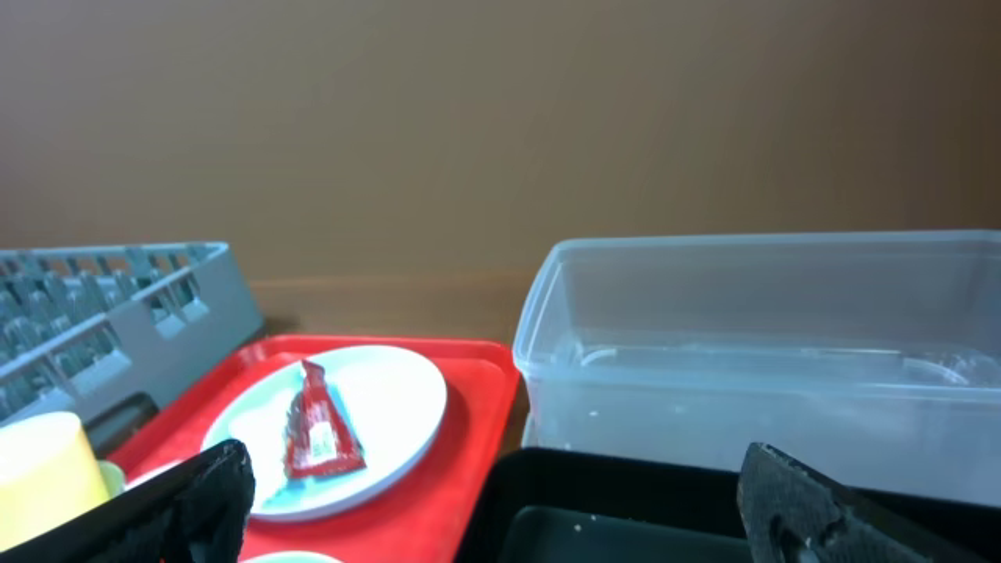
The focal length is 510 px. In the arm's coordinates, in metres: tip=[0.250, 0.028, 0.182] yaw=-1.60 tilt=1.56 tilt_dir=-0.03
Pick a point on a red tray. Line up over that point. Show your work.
Red tray: at (404, 526)
Going straight down, the gripper lands: below the picture
Gap right in the picture ≈ -0.082 m
Gap up in the picture ≈ 0.146 m
Picture right, in the arm's axes = (cos(yaw), sin(yaw)) = (cos(-1.60), sin(-1.60)) = (-0.029, -1.000)
Picture up, in the arm's axes = (-sin(yaw), cos(yaw)) = (1.000, -0.029)
Move = gap right × picture right + gap up × picture up = -0.082 × (-0.029, -1.000) + 0.146 × (1.000, -0.029) = (0.148, 0.078) m
New position = tip + move = (0.250, 0.028) + (0.148, 0.078) = (0.398, 0.106) m
Length of the move = √(0.148² + 0.078²) = 0.167 m
Lined up already (within 0.02 m)? 0.167 ≥ 0.02, so no
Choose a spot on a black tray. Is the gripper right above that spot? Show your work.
Black tray: at (571, 507)
Going straight down, the gripper lands: below the picture
Gap right in the picture ≈ 0.022 m
Gap up in the picture ≈ 0.148 m
Picture right, in the arm's axes = (cos(yaw), sin(yaw)) = (cos(-1.60), sin(-1.60)) = (-0.029, -1.000)
Picture up, in the arm's axes = (-sin(yaw), cos(yaw)) = (1.000, -0.029)
Move = gap right × picture right + gap up × picture up = 0.022 × (-0.029, -1.000) + 0.148 × (1.000, -0.029) = (0.147, -0.026) m
New position = tip + move = (0.250, 0.028) + (0.147, -0.026) = (0.397, 0.002) m
Length of the move = √(0.147² + (-0.026)²) = 0.149 m
Lined up (within 0.02 m)? 0.149 ≥ 0.02, so no
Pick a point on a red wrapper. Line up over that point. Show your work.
Red wrapper: at (321, 443)
Going straight down, the gripper lands: below the picture
Gap right in the picture ≈ -0.147 m
Gap up in the picture ≈ 0.203 m
Picture right, in the arm's axes = (cos(yaw), sin(yaw)) = (cos(-1.60), sin(-1.60)) = (-0.029, -1.000)
Picture up, in the arm's axes = (-sin(yaw), cos(yaw)) = (1.000, -0.029)
Move = gap right × picture right + gap up × picture up = -0.147 × (-0.029, -1.000) + 0.203 × (1.000, -0.029) = (0.207, 0.141) m
New position = tip + move = (0.250, 0.028) + (0.207, 0.141) = (0.457, 0.169) m
Length of the move = √(0.207² + 0.141²) = 0.250 m
Lined up already (within 0.02 m)? 0.250 ≥ 0.02, so no
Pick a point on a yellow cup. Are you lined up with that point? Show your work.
Yellow cup: at (53, 487)
Going straight down, the gripper lands: below the picture
Gap right in the picture ≈ -0.252 m
Gap up in the picture ≈ 0.122 m
Picture right, in the arm's axes = (cos(yaw), sin(yaw)) = (cos(-1.60), sin(-1.60)) = (-0.029, -1.000)
Picture up, in the arm's axes = (-sin(yaw), cos(yaw)) = (1.000, -0.029)
Move = gap right × picture right + gap up × picture up = -0.252 × (-0.029, -1.000) + 0.122 × (1.000, -0.029) = (0.129, 0.248) m
New position = tip + move = (0.250, 0.028) + (0.129, 0.248) = (0.379, 0.276) m
Length of the move = √(0.129² + 0.248²) = 0.280 m
Lined up (within 0.02 m)? 0.280 ≥ 0.02, so no
